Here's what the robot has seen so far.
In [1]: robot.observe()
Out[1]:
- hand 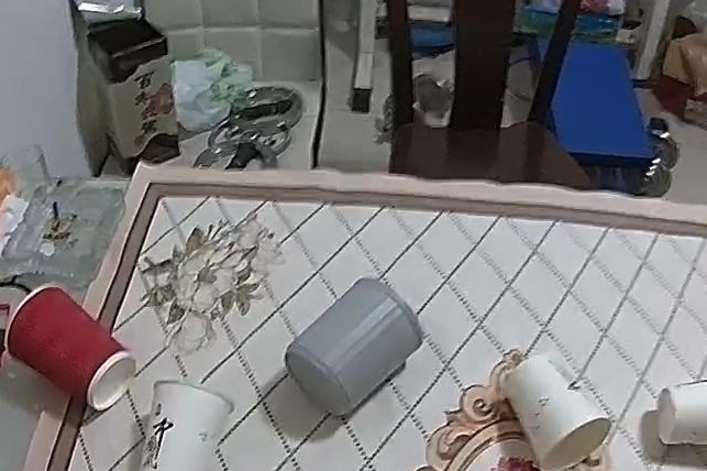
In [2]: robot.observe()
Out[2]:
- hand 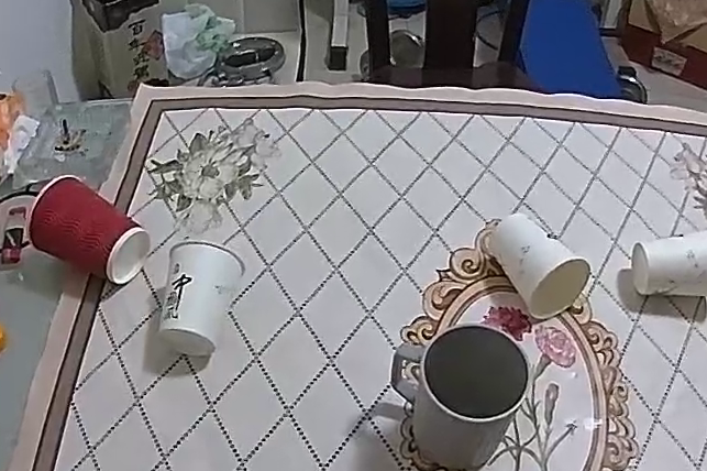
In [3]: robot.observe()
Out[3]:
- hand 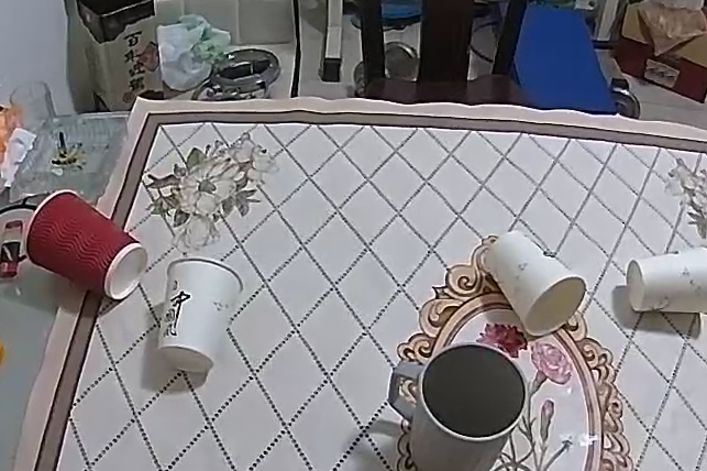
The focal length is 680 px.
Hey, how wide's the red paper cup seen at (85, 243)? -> About 7.6 cm
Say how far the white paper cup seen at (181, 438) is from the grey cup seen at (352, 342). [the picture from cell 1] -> About 16.4 cm
